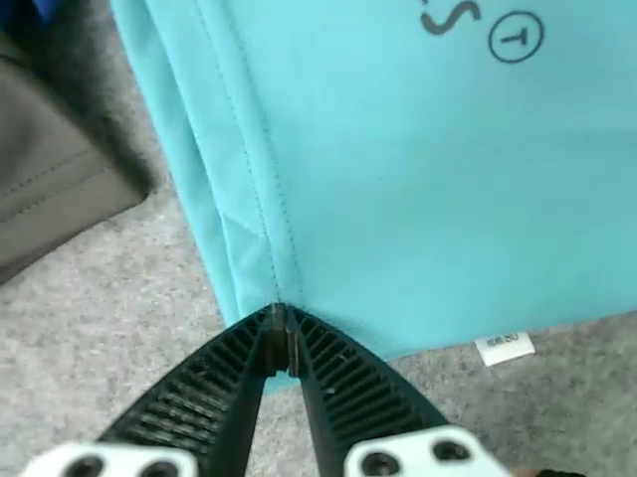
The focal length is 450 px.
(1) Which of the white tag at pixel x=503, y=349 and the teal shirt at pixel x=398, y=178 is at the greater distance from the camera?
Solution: the white tag
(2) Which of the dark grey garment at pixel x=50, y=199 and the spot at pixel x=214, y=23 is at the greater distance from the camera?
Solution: the dark grey garment at pixel x=50, y=199
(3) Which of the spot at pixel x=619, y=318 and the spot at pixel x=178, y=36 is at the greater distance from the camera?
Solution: the spot at pixel x=619, y=318
